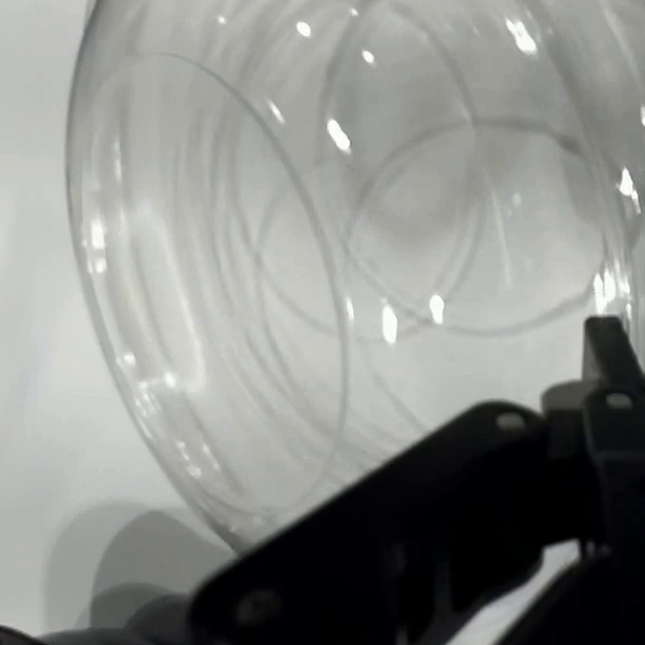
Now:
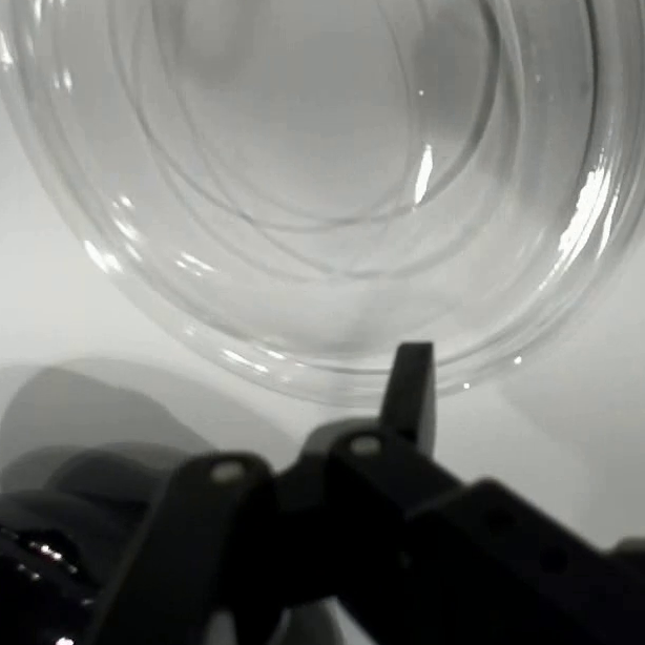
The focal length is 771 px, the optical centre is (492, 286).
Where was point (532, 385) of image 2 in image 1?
hidden
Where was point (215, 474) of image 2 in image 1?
on the gripper
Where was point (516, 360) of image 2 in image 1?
hidden
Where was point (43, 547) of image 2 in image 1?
out of view
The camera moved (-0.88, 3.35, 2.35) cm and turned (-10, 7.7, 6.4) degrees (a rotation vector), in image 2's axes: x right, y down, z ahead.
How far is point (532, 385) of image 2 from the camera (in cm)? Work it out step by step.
In image 1: hidden, so can't triangulate
Depth by eye ≈ 29.2 cm
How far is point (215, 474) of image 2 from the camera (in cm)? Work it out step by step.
In image 1: it moves with the camera, so can't triangulate
Depth by eye ≈ 10.6 cm
